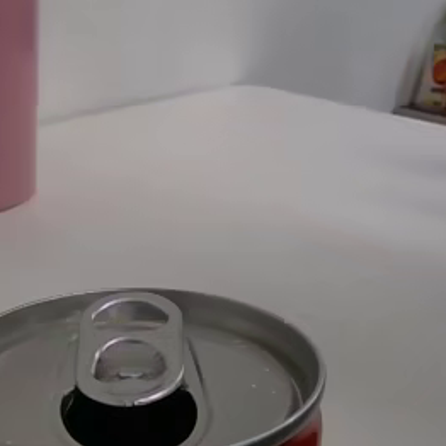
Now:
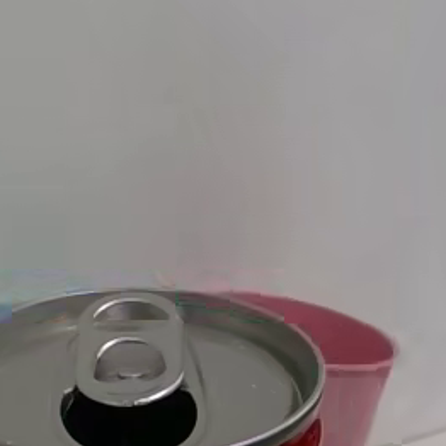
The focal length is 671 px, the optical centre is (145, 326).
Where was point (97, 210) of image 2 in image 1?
out of view
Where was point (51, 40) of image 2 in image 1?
out of view
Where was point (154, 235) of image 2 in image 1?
out of view
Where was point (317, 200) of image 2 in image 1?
out of view
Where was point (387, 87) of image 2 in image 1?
out of view
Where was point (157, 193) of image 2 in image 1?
out of view
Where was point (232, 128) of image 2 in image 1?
out of view
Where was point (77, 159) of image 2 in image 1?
out of view
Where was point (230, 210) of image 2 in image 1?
out of view
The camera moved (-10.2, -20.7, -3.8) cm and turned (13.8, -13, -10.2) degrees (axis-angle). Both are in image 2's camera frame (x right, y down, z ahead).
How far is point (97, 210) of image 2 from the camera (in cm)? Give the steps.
Match in image 1: out of view, so can't triangulate
Estimated depth ≈ 46.9 cm
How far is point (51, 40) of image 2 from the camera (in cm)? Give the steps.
Match in image 1: out of view, so can't triangulate
Estimated depth ≈ 41.4 cm
